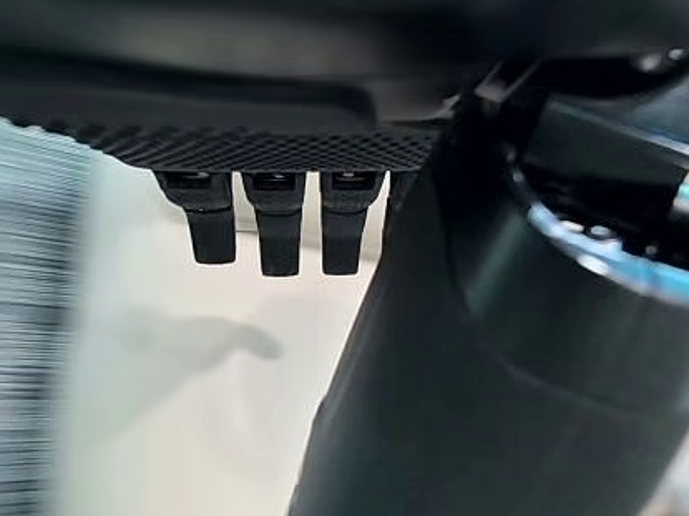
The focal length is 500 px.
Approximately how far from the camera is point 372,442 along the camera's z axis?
0.252ft

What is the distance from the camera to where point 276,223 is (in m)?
0.156

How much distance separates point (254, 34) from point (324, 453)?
0.068 meters

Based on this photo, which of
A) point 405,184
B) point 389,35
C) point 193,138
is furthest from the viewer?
point 405,184

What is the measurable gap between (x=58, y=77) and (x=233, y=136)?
1.16 inches

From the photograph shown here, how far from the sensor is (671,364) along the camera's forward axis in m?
0.057

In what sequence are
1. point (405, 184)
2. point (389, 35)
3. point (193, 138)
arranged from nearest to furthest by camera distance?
point (389, 35)
point (193, 138)
point (405, 184)

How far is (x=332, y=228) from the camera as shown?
0.497ft

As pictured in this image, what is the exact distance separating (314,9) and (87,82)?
2.9 cm

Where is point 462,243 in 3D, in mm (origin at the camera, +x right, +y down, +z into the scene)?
(15, -2, 64)

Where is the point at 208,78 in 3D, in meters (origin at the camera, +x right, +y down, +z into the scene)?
(-0.016, -0.021, 0.058)

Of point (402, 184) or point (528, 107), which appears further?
point (402, 184)

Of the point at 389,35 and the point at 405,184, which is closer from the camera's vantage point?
the point at 389,35

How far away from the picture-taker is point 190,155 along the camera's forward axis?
0.091 meters

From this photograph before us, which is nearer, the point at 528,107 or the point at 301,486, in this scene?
the point at 528,107

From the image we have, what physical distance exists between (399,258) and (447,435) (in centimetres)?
2.5

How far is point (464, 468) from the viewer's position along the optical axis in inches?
2.73

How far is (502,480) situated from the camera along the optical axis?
0.068 meters

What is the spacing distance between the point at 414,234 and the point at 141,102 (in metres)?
0.040

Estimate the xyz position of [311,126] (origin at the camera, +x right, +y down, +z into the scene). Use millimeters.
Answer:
(-5, -19, 71)

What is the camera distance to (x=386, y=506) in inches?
3.08

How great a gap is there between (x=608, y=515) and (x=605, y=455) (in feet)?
0.036

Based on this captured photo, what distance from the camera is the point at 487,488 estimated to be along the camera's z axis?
0.228 ft
